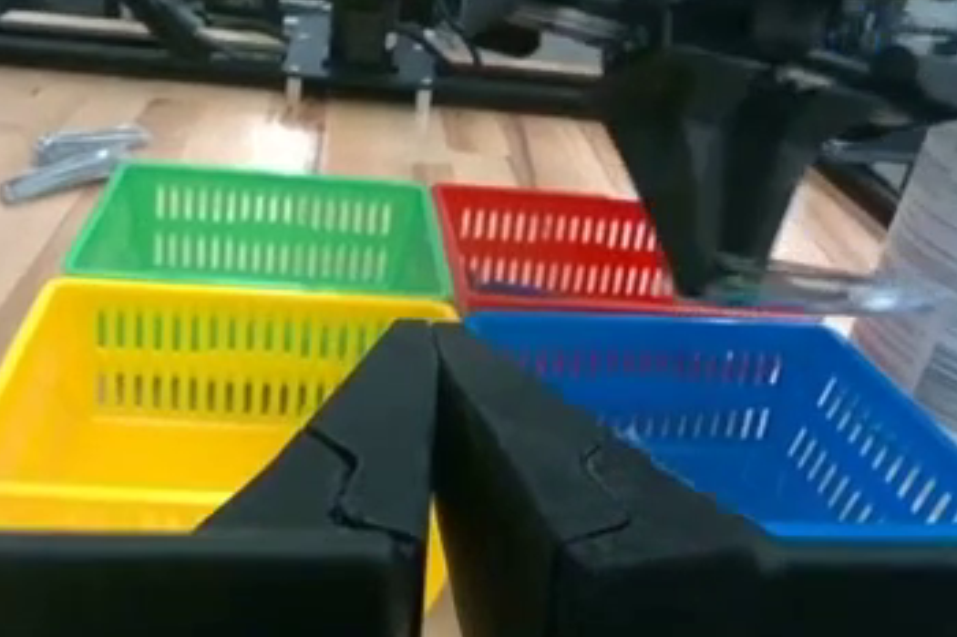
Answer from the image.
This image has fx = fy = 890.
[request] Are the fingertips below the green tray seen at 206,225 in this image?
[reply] yes
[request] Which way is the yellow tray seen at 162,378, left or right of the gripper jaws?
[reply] left
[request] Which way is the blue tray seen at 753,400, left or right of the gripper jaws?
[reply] right
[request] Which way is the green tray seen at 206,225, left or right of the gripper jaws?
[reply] left
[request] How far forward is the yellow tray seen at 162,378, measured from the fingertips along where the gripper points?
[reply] 20.0 centimeters
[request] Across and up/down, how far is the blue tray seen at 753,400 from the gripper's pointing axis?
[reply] right: 14.7 centimeters, then down: 14.3 centimeters
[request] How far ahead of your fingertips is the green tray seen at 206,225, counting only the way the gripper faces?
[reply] 31.4 centimeters
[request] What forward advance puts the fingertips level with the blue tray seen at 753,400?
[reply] 20.9 centimeters
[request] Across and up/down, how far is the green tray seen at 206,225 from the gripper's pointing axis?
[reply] left: 8.7 centimeters, then down: 11.0 centimeters
